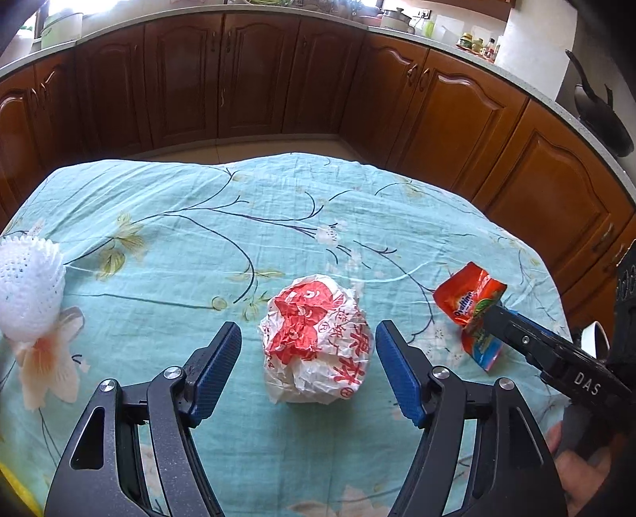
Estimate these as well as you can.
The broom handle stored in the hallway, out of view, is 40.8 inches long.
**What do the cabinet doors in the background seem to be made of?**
Brown wood

**What distance is the spot at pixel (160, 335) from the camera at? Round it.**
13 cm

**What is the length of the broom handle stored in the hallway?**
The broom handle is 40.8 inches long.

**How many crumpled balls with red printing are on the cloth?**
Just one

**Do you think the wrapper at (473, 306) or the teal floral tablecloth at (247, 223) is closer to the camera?**
The wrapper

**Check whether the spot at pixel (472, 153) lies at a greater depth than the spot at pixel (268, 297).**
Yes

**Which sits closer to the camera, the spot at pixel (96, 237) or the spot at pixel (305, 108), in this frame?**
The spot at pixel (96, 237)

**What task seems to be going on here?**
Someone seems to be using a hand-held gripper to pick up an item from the cloth.

